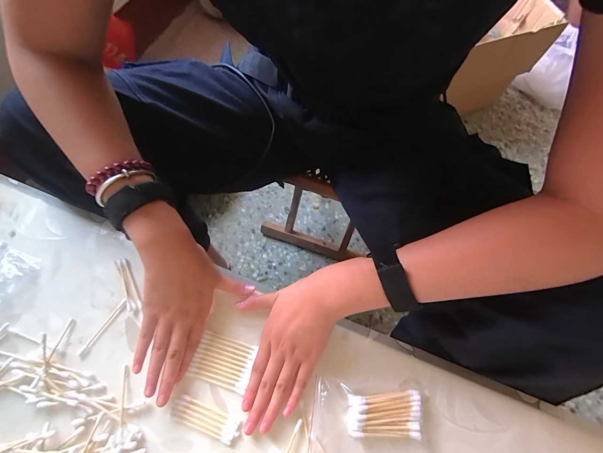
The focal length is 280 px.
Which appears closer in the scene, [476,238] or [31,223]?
[476,238]

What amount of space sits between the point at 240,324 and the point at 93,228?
8.99 inches

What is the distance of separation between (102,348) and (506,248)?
0.402 meters

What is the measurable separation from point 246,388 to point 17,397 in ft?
0.765

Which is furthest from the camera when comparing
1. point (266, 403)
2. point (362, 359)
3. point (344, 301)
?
point (362, 359)

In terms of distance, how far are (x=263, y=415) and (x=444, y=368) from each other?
0.668 ft

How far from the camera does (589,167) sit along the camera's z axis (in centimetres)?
18.1

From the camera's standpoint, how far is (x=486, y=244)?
8.45 inches

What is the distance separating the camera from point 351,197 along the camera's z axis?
1.444 ft

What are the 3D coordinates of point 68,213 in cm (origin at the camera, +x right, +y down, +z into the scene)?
(-30.6, -1.7, 36.8)

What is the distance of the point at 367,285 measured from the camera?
0.247 meters

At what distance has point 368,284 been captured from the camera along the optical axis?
0.247 meters

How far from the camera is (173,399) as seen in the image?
289 millimetres

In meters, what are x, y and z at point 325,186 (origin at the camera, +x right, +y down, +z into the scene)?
(0.044, -0.073, 0.515)

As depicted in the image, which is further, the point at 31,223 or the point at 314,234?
the point at 314,234

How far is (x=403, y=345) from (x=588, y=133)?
25.0 cm

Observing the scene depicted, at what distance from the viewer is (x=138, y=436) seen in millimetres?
274

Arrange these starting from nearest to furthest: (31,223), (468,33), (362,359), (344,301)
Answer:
(468,33) → (344,301) → (362,359) → (31,223)

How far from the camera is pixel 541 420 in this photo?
0.294 metres

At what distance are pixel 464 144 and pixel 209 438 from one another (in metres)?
0.445

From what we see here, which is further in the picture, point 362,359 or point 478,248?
point 362,359

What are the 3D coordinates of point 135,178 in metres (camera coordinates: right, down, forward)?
(-0.155, -0.045, 0.263)

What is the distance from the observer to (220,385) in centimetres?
29.6
